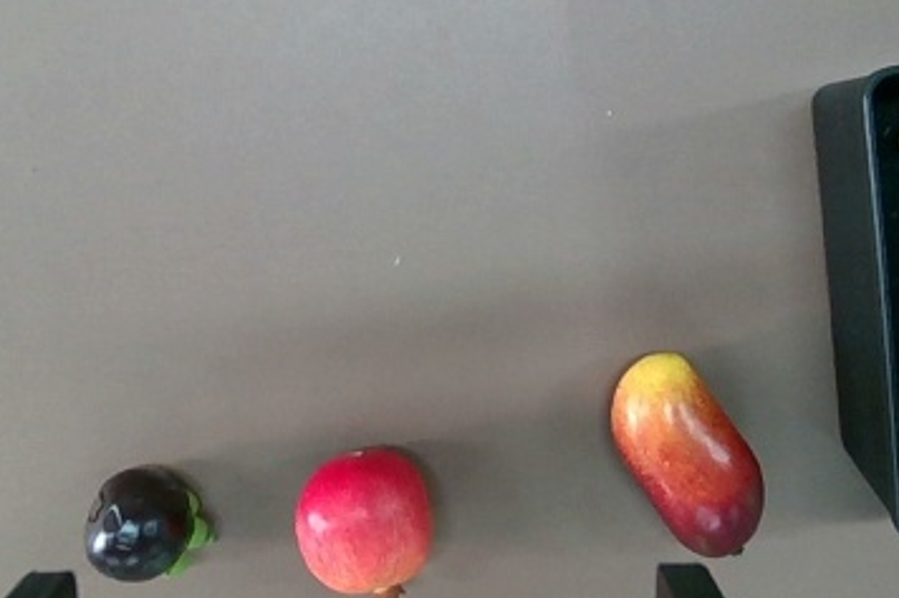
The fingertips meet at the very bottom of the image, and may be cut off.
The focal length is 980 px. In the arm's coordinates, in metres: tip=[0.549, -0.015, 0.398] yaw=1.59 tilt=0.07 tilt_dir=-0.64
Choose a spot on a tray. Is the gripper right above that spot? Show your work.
Tray: at (847, 286)
Going straight down, the gripper lands at: (448, 226)
Offset right in the picture: about 0.215 m
Offset up in the picture: about -0.029 m
Picture right, in the arm's axes = (cos(yaw), sin(yaw)) = (cos(1.59), sin(1.59)) = (-0.019, 1.000)
Picture up, in the arm's axes = (-sin(yaw), cos(yaw)) = (-1.000, -0.019)
Move = offset right * picture right + offset up * picture up = 0.215 * (-0.019, 1.000) + (-0.029) * (-1.000, -0.019) = (0.025, 0.216) m
Target = tip + move = (0.549, -0.015) + (0.025, 0.216) = (0.574, 0.201) m
Distance to move = sqrt(0.025^2 + 0.216^2) = 0.217 m
Lined up (within 0.02 m)? 0.217 >= 0.02, so no
